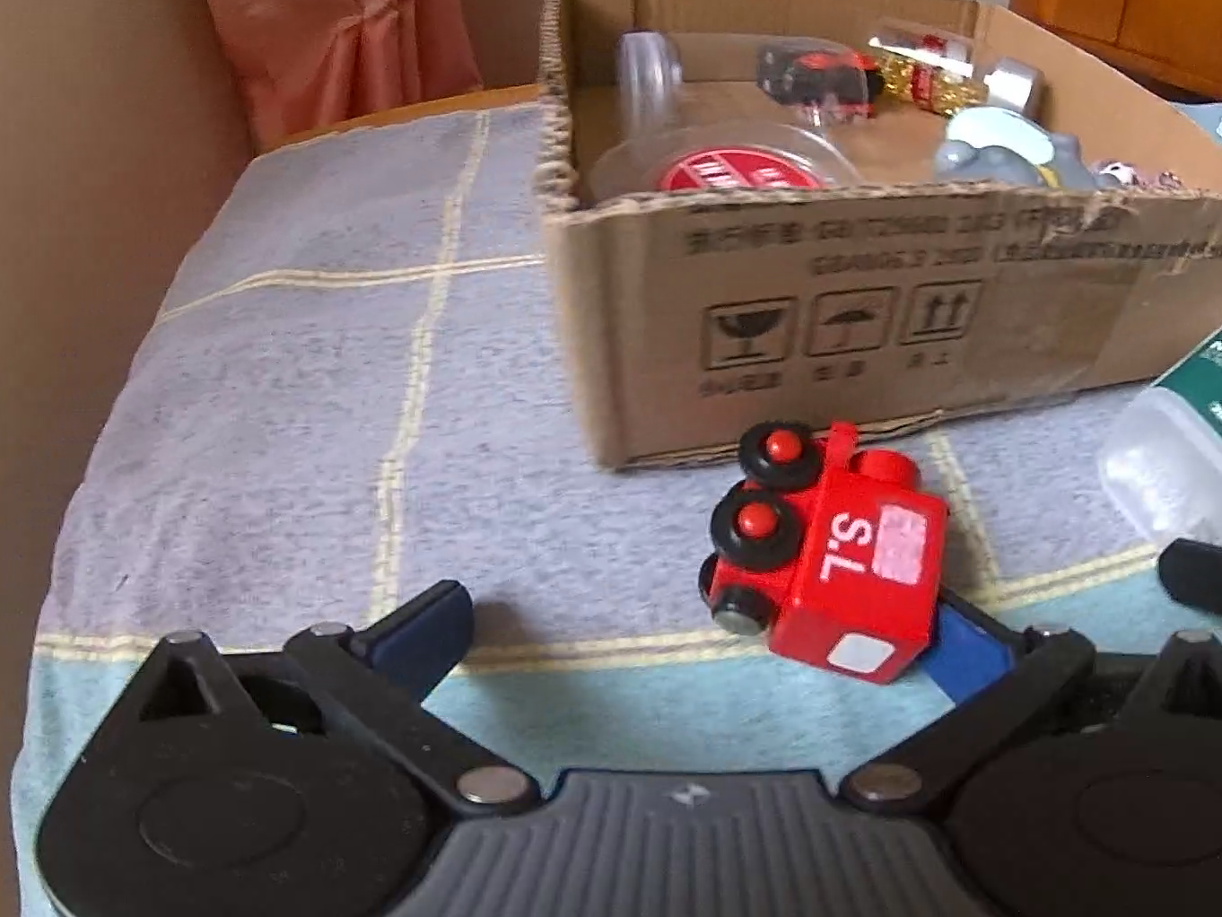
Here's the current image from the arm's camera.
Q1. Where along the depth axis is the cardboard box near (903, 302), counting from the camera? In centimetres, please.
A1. The cardboard box near (903, 302) sits about 14.6 centimetres away.

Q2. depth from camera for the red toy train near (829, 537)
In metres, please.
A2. Depth: 0.132 metres.

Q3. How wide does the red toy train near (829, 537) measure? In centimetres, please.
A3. 4.9 centimetres wide.

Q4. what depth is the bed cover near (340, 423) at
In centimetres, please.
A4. The camera is 18.4 centimetres from the bed cover near (340, 423).

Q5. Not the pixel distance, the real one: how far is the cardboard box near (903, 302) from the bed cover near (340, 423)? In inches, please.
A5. Approximately 6.4 inches.

